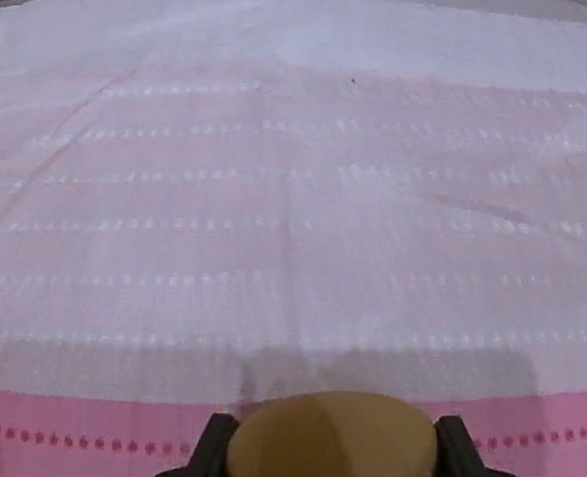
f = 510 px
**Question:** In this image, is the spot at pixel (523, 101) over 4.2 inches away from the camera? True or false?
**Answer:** true

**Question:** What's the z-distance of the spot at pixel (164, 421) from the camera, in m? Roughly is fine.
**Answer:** approx. 0.14 meters

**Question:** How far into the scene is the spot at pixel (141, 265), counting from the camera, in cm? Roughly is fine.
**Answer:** approx. 16 centimeters

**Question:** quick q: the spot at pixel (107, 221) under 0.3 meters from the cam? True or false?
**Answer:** true

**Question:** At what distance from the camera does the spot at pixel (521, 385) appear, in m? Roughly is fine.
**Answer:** approx. 0.14 meters

